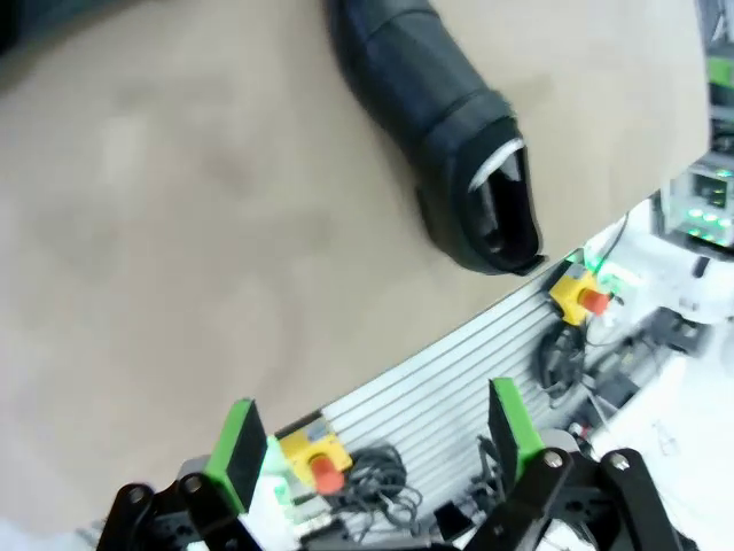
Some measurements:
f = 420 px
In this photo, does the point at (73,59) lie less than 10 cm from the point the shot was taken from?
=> No.
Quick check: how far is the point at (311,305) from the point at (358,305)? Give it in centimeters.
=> About 4.3 cm, straight-line.
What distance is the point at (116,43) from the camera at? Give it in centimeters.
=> 20.5 cm or so.
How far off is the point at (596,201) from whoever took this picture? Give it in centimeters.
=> Roughly 45.1 cm.
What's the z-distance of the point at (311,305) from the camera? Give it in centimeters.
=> It's 34.0 cm away.
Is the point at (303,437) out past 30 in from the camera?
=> No.
